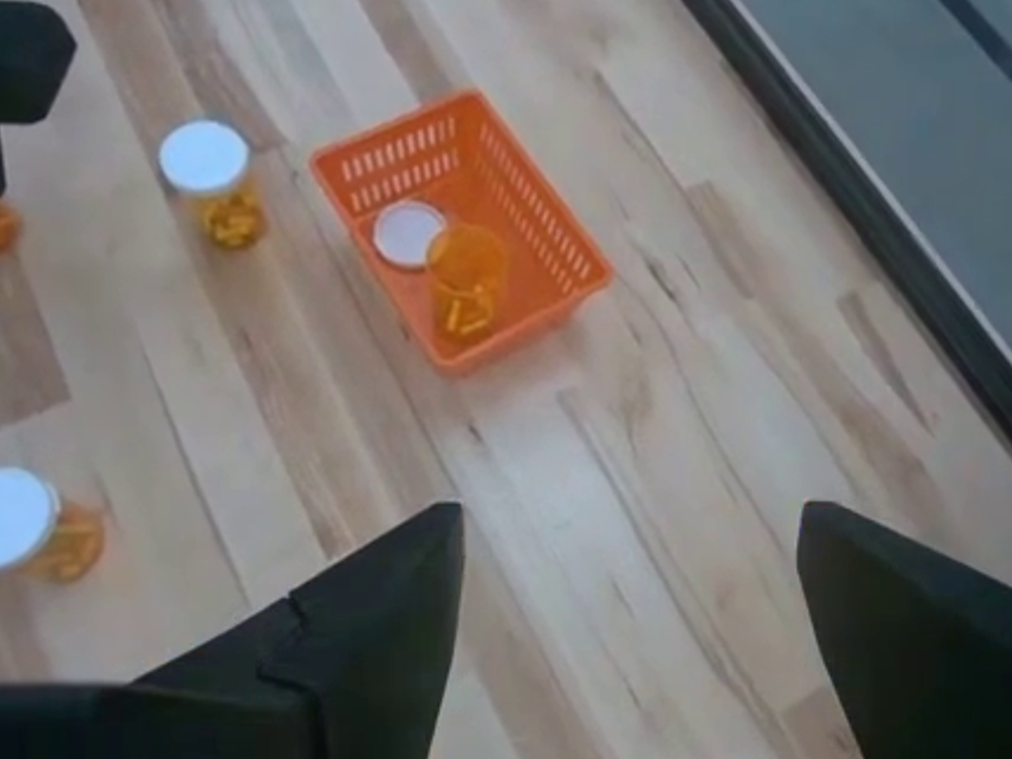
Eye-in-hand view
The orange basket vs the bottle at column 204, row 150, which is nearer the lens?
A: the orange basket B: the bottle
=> B: the bottle
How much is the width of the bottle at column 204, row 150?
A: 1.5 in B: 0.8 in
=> A: 1.5 in
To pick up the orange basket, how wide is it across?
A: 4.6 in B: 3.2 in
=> A: 4.6 in
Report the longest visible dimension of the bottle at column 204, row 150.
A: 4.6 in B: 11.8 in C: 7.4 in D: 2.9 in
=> D: 2.9 in
